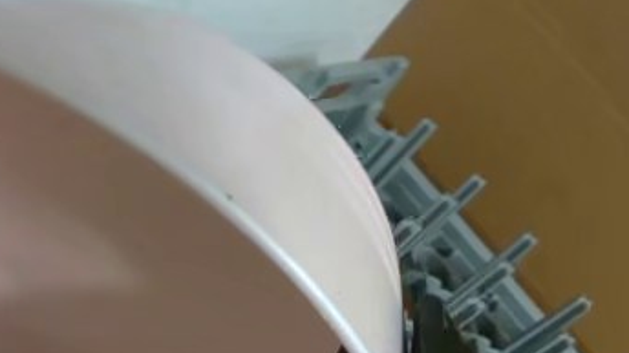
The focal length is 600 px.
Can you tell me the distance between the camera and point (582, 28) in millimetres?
456

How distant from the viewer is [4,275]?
0.442 ft

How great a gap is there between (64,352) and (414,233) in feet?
1.036

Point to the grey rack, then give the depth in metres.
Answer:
(523, 337), 0.403 metres

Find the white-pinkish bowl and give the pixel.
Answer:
[86, 227]

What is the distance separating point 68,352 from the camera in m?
0.140

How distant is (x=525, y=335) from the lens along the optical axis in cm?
40.2

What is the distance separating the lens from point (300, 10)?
432 millimetres

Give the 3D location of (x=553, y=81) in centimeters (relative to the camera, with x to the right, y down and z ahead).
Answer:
(20.3, -8.1, 48.0)

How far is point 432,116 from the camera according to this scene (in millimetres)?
549

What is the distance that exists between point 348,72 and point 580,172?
237mm

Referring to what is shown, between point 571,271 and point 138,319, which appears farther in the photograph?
point 571,271

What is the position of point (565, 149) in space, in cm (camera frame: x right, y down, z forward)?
(21.6, -2.3, 48.6)

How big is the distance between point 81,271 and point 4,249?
0.015m

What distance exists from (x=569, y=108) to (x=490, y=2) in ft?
0.376

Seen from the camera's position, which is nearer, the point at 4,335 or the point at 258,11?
the point at 4,335

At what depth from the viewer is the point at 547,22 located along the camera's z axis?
47.2cm

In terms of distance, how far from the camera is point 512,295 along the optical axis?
17.57 inches

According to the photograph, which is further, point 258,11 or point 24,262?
point 258,11
